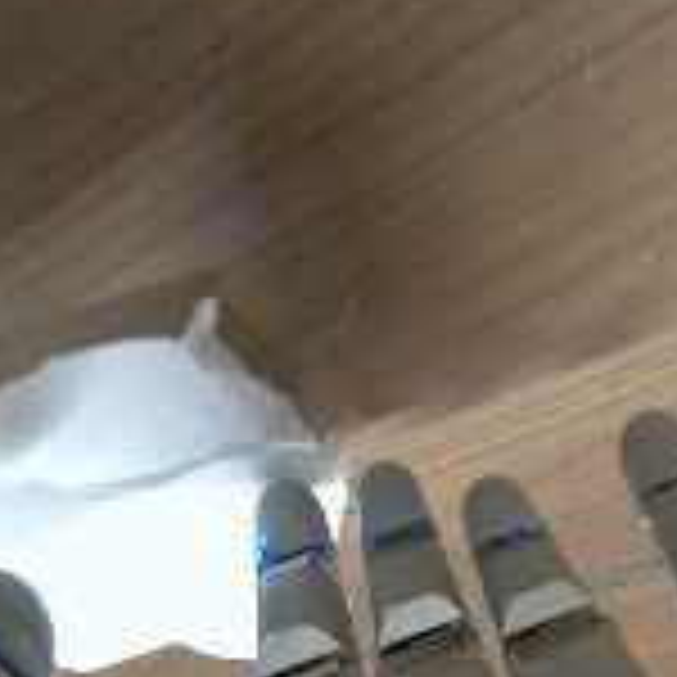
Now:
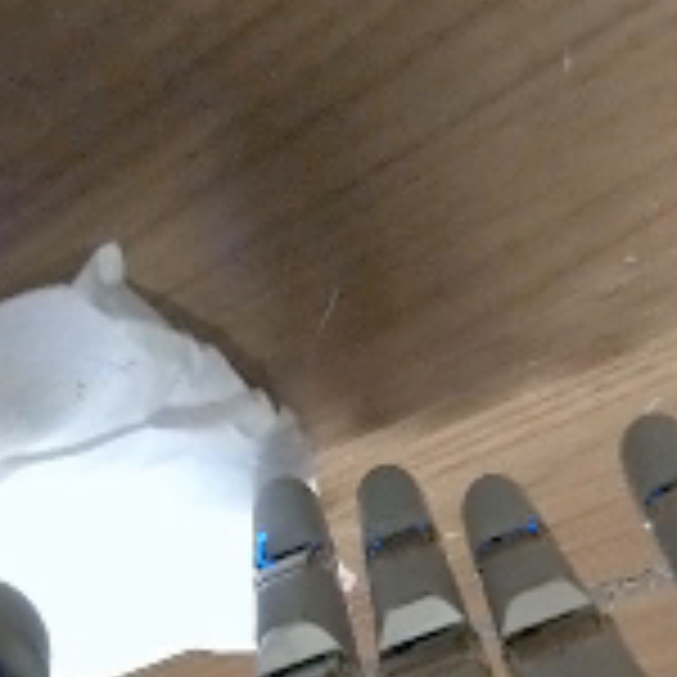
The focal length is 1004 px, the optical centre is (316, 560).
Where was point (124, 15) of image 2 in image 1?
[157, 25]
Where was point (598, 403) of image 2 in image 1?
[611, 399]
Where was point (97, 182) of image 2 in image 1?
[127, 185]
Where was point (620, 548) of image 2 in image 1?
[620, 541]
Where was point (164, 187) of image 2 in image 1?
[194, 188]
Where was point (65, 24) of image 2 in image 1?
[100, 34]
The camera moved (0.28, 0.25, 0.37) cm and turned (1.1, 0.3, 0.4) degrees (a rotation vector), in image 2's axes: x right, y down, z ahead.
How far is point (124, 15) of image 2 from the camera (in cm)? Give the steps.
Same point in image 1: (157, 25)
Lens distortion: small, but non-square pixels can throw off triangulation
Estimated depth: about 12.7 cm
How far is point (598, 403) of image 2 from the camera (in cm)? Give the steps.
Same point in image 1: (611, 399)
Lens distortion: small, but non-square pixels can throw off triangulation
Estimated depth: about 22.6 cm
